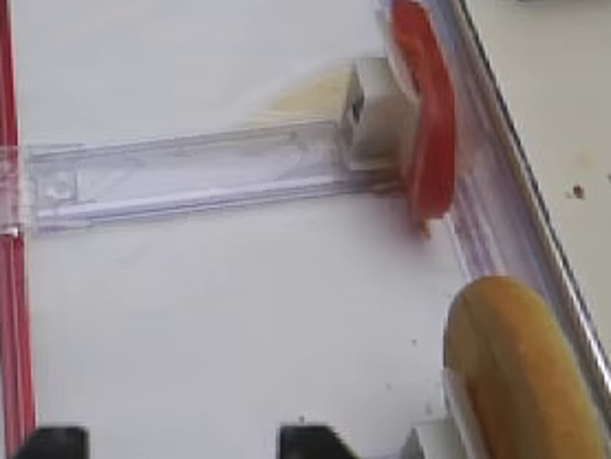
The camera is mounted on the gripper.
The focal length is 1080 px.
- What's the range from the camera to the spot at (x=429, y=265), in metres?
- 0.373 metres
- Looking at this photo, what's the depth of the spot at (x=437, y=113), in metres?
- 0.345 metres
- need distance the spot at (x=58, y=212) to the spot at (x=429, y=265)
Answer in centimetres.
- 13.0 centimetres
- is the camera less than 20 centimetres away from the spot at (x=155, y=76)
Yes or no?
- no
